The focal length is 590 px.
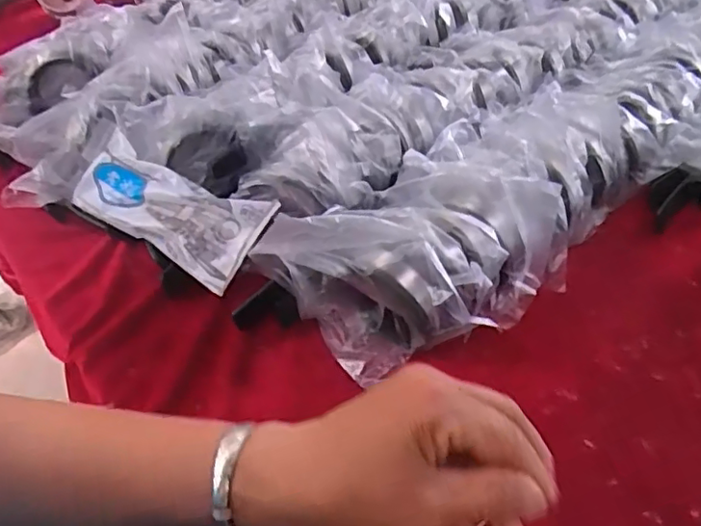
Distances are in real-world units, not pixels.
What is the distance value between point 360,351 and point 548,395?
12.3 cm

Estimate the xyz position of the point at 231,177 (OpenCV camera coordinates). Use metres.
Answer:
(-0.101, -0.073, 0.509)

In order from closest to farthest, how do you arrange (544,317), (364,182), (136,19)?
(544,317)
(364,182)
(136,19)

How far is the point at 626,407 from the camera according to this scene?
0.361 metres

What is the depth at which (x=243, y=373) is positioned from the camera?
1.254 ft

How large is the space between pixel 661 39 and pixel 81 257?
0.571m

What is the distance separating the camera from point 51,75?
1.987 ft

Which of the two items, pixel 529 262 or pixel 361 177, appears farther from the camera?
pixel 361 177

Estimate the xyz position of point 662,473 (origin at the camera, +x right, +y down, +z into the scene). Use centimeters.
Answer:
(17.8, 12.0, 32.7)

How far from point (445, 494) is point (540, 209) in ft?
0.668

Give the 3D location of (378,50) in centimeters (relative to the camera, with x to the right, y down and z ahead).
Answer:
(3.0, -21.9, 60.9)

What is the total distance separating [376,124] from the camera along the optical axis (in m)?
0.479

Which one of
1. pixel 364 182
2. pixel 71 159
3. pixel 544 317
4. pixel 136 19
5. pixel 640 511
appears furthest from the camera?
pixel 136 19

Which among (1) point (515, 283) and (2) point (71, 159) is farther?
(2) point (71, 159)

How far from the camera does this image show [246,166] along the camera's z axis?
515 mm

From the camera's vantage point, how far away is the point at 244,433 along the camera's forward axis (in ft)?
0.895

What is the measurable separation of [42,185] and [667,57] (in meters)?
0.570

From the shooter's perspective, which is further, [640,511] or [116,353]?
[116,353]

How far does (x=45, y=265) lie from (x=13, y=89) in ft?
0.733

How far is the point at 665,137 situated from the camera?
1.564 ft

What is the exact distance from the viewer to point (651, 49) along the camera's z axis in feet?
1.868

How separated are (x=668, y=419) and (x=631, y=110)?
0.264 m

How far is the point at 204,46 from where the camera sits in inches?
24.49
